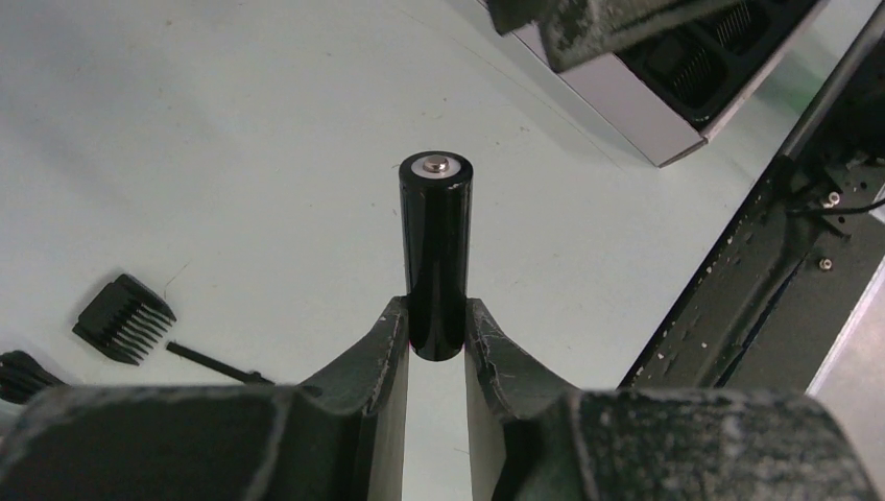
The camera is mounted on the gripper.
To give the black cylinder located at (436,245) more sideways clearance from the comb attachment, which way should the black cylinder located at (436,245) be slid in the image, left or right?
right

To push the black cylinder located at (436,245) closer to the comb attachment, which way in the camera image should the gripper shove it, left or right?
left

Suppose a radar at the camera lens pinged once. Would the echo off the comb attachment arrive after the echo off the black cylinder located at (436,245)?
yes

